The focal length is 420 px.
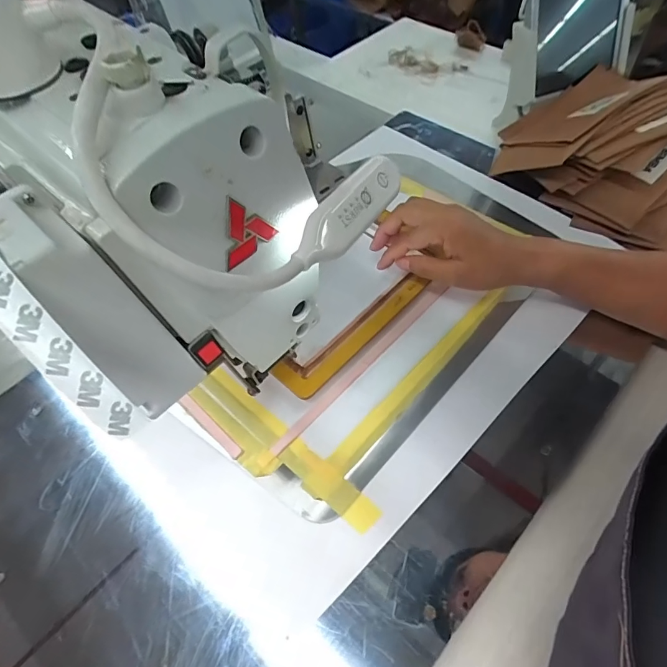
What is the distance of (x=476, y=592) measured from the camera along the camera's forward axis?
1.763ft

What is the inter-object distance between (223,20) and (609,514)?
112.7 centimetres

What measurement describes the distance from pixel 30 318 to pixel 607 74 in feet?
2.254

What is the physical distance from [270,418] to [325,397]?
0.053m

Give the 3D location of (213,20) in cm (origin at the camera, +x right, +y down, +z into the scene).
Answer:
(-24.0, -64.7, 96.2)

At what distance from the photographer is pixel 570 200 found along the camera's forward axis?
0.463m

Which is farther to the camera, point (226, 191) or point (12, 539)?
point (12, 539)

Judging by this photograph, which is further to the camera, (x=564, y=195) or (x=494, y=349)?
(x=564, y=195)

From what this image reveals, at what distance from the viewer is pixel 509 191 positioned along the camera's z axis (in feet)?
1.679

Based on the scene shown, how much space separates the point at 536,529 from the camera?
0.313m

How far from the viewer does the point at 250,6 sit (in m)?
0.937

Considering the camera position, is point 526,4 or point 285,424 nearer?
point 285,424

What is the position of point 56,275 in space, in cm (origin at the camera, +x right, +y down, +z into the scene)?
(-11.1, -2.2, 18.8)

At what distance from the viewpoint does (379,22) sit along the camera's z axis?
1856 mm

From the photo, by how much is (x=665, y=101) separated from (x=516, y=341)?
1.110 feet

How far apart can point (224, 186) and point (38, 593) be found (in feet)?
1.624

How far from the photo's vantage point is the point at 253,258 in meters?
0.241

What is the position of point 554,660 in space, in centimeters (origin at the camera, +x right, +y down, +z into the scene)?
(12.8, 19.0, 21.6)

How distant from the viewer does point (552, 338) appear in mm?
397

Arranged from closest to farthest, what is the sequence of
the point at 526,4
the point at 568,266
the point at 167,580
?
the point at 167,580 < the point at 568,266 < the point at 526,4

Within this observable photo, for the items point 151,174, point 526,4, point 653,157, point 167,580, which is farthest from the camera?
point 526,4

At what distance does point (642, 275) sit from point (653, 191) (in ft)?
0.520

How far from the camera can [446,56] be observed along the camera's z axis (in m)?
0.875
